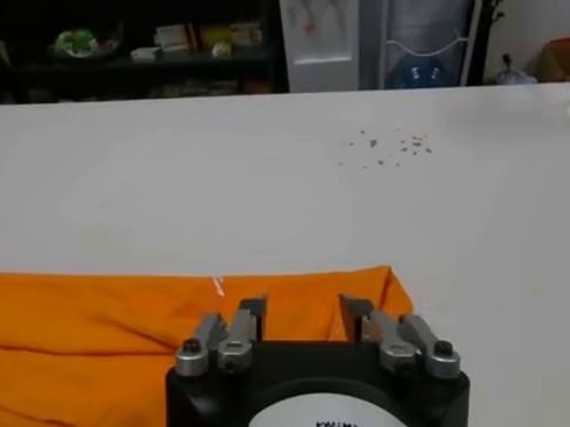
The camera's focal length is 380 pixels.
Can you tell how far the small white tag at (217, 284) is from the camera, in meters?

around 0.360 m

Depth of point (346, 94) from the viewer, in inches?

around 24.0 in

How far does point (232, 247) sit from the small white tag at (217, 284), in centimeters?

around 4.9 cm

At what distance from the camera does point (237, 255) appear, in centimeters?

around 38.7 cm

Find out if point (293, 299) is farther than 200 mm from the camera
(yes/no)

yes

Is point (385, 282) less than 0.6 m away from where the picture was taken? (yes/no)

yes

